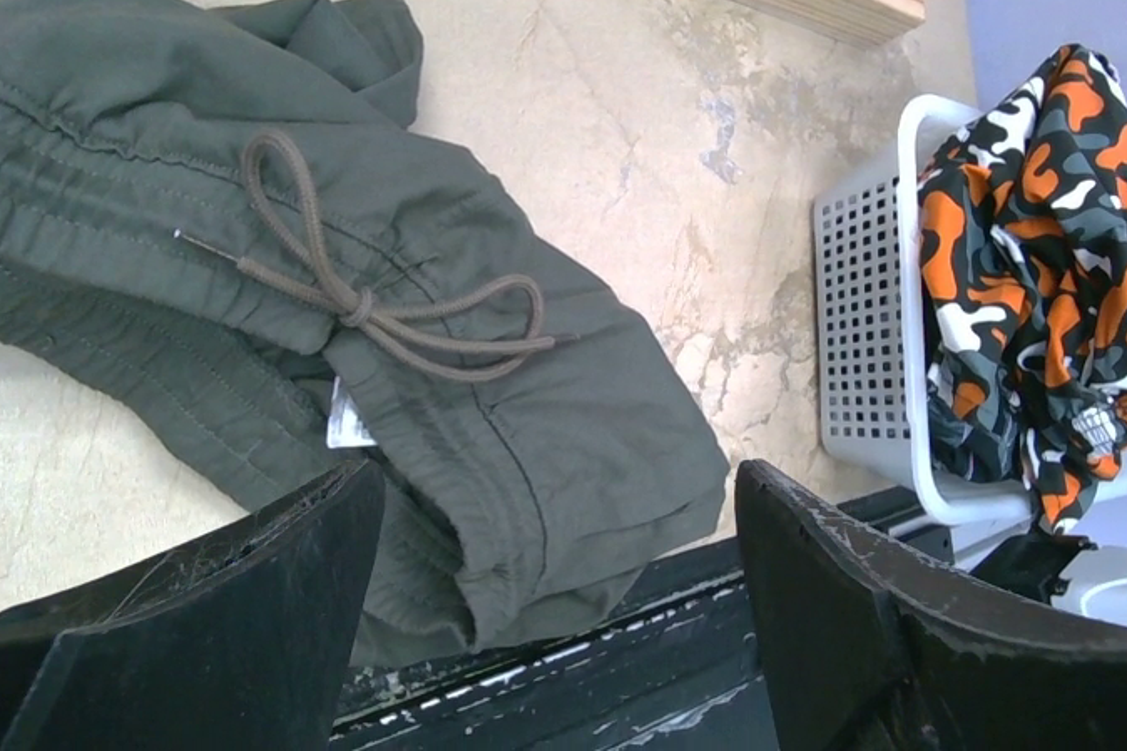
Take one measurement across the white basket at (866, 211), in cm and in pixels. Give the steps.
Physical span ≈ 22.8 cm
Edge pixels: (883, 151), (933, 518)
Span in the image = √((933 - 883)² + (518 - 151)²) = 370 px
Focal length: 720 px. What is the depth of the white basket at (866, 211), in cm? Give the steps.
Depth = focal length × physical span / span in the image = 720 × 22.8 / 370 = 44.4 cm
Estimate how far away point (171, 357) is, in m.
0.271
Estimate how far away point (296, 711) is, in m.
0.105
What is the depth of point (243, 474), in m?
0.291
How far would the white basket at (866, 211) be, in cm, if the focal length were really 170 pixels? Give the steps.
Depth = focal length × physical span / span in the image = 170 × 22.8 / 370 = 10.5 cm
